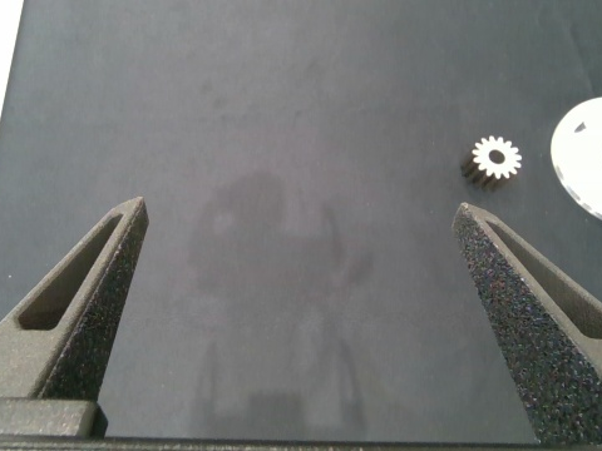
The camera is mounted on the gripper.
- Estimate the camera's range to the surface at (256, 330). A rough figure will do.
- 334 mm.
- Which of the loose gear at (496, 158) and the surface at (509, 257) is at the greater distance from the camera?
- Probably the loose gear at (496, 158).
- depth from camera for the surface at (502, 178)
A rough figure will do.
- Around 376 mm.
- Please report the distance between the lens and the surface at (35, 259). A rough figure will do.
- Somewhere near 337 mm.
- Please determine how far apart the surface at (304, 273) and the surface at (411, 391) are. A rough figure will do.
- About 126 mm.
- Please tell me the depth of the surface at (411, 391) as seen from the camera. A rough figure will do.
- 328 mm.
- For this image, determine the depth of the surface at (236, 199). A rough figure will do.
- Somewhere near 372 mm.
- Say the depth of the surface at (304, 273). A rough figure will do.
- Roughly 354 mm from the viewpoint.
